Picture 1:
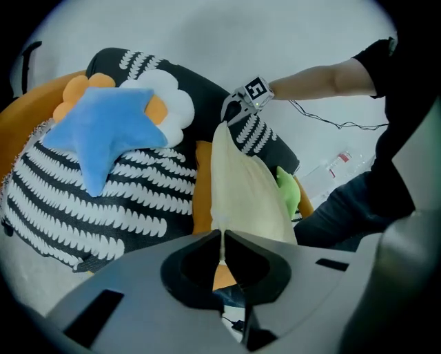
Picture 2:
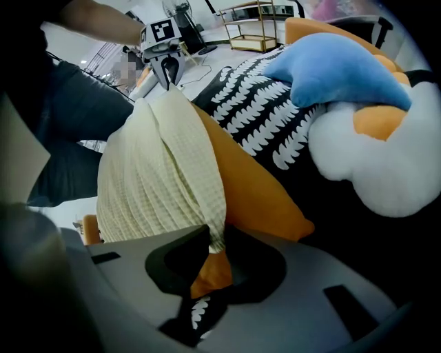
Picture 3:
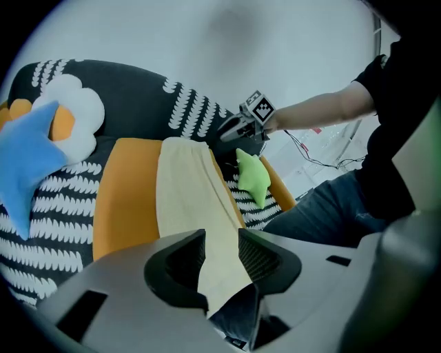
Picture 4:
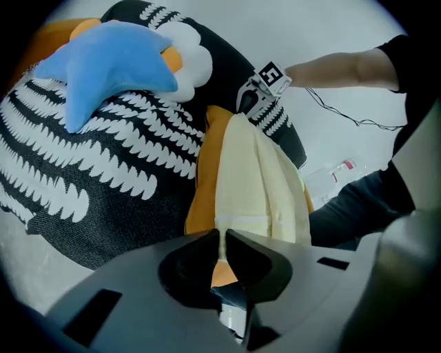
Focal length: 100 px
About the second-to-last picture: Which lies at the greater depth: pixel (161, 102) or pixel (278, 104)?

pixel (278, 104)

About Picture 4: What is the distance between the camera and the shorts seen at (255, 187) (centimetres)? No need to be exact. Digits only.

17

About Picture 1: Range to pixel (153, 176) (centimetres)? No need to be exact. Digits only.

26

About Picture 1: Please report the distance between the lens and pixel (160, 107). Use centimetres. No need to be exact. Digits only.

32

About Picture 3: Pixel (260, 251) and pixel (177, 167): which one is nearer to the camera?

pixel (260, 251)

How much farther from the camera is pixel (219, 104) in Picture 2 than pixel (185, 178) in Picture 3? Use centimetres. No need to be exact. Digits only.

6

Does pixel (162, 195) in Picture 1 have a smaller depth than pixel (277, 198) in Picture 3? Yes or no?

yes

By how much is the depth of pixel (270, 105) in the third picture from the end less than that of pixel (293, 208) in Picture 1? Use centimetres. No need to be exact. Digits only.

39

